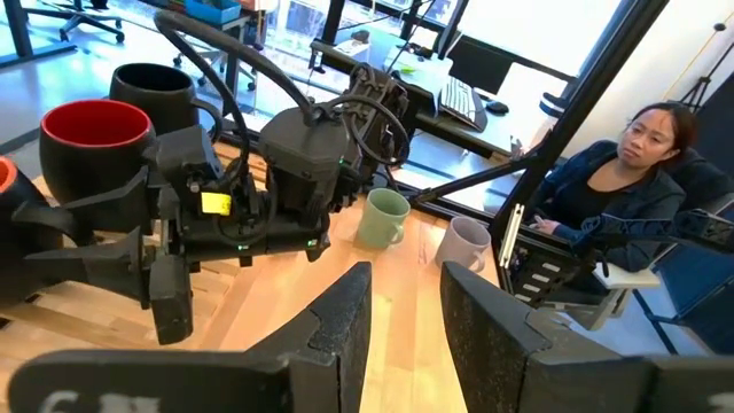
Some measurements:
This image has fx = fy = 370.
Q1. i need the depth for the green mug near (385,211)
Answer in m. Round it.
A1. Depth: 0.78 m.

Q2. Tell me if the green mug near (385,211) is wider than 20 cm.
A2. nope

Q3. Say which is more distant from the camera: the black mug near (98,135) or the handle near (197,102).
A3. I'd go with the handle.

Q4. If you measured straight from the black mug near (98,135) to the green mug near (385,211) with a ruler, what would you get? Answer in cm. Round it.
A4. approx 51 cm

